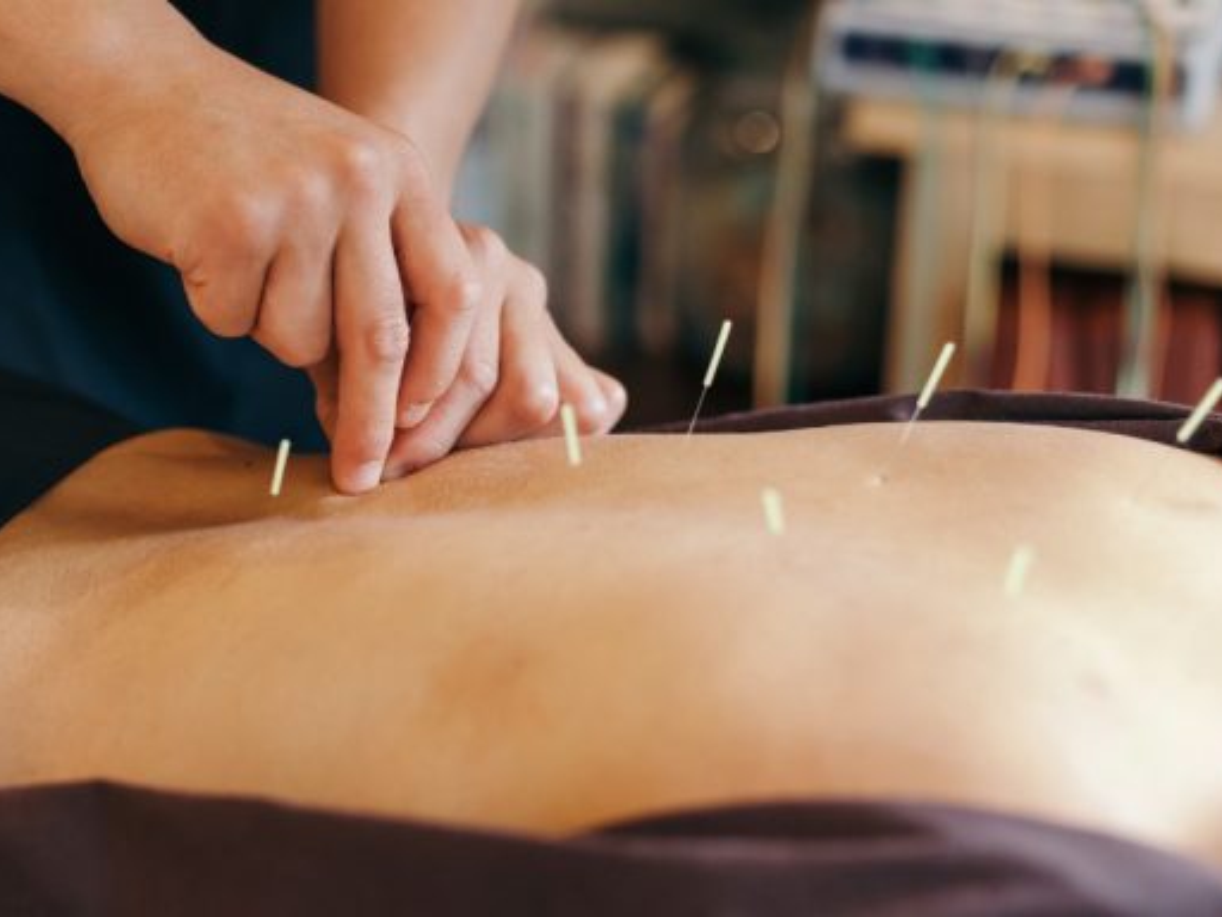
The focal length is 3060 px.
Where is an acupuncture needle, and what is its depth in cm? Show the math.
Position in the image: (920, 409)
Edge pixels: (879, 483), (953, 342)
Apparent span = √((953 − 879)² + (483 − 342)²) = 159 px
Physical span ≈ 4.6 cm
Distance = focal length × physical span / apparent span = 3060 × 4.6 / 159 = 88.5 cm
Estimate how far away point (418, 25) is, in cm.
103.8
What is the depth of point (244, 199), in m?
0.862
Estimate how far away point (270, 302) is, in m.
0.880
